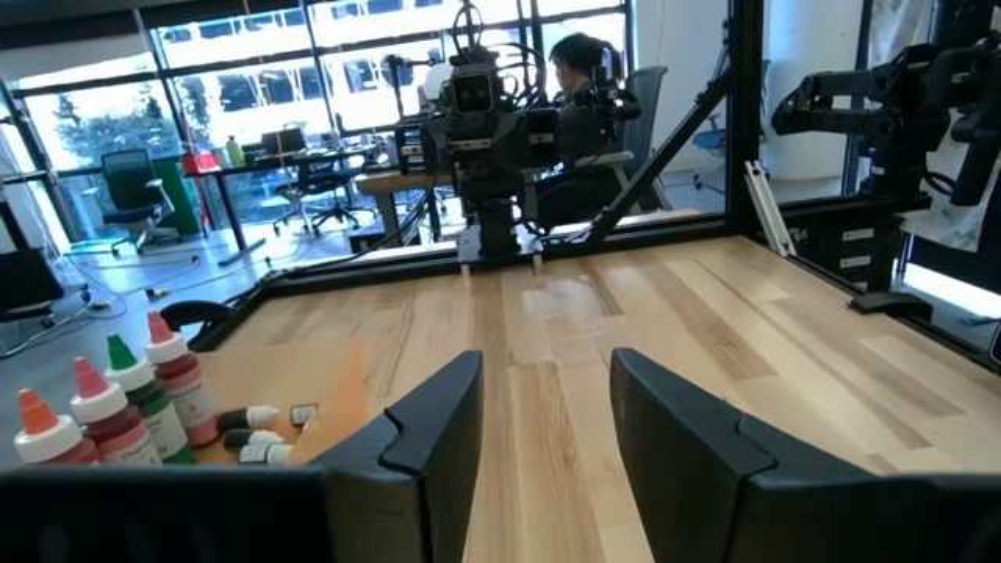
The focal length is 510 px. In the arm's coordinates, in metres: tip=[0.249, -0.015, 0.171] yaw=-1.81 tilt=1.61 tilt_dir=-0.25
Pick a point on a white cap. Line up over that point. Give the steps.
White cap: pixel (165, 351)
Where the gripper would land: below the image
Offset right in the image ≈ -0.289 m
Offset up in the image ≈ 0.260 m
Image right, in the arm's axes = (cos(yaw), sin(yaw)) = (cos(-1.81), sin(-1.81)) = (-0.237, -0.972)
Image up, in the arm's axes = (-sin(yaw), cos(yaw)) = (0.972, -0.237)
Move = offset right · image right + offset up · image up = -0.289 · (-0.237, -0.972) + 0.260 · (0.972, -0.237) = (0.321, 0.219) m
New position = tip + move = (0.249, -0.015) + (0.321, 0.219) = (0.570, 0.204) m
Distance to move = √(0.321² + 0.219²) = 0.389 m
Lined up before moving (within 0.02 m)? 0.389 ≥ 0.02, so no
